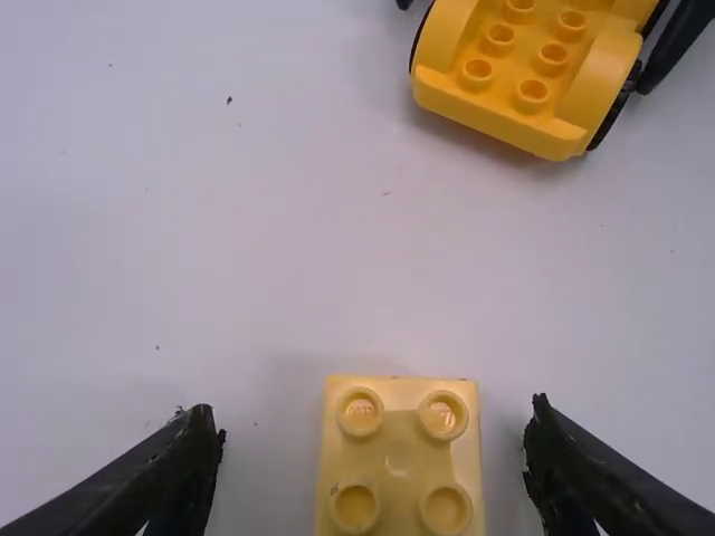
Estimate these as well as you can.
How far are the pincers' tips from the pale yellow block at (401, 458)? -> That's about 12 millimeters.
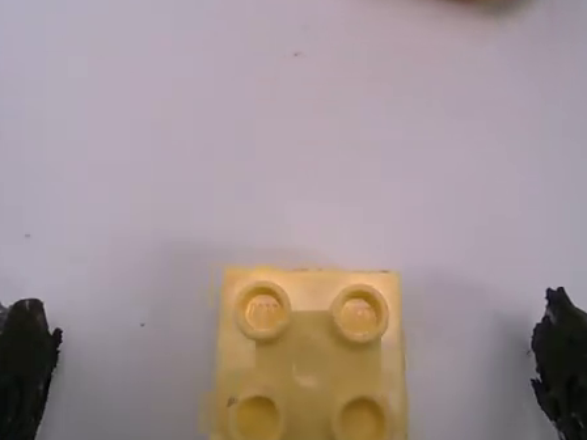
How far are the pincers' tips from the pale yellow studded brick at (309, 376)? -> That's about 11 millimeters.
